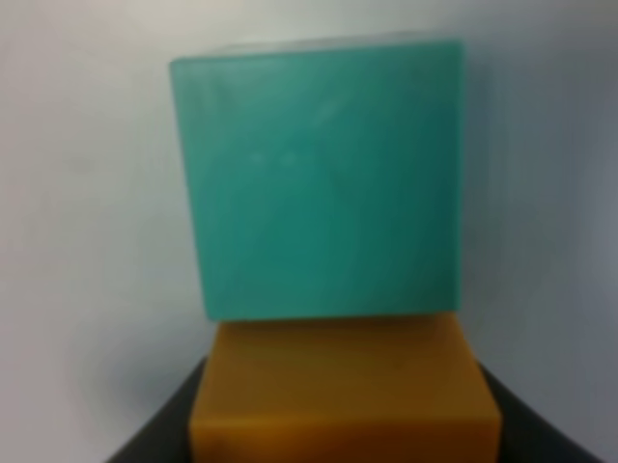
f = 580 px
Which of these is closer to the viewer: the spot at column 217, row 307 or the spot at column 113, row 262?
the spot at column 217, row 307
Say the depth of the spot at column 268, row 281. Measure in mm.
around 96 millimetres
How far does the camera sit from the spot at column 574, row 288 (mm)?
around 134 millimetres
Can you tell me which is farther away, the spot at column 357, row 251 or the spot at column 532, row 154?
the spot at column 532, row 154
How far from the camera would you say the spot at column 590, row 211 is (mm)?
around 129 millimetres
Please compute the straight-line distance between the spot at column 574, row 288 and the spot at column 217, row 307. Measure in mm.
around 84 millimetres
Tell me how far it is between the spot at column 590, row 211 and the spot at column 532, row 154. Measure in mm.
around 19 millimetres
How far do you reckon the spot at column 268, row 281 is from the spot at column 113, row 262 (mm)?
around 54 millimetres
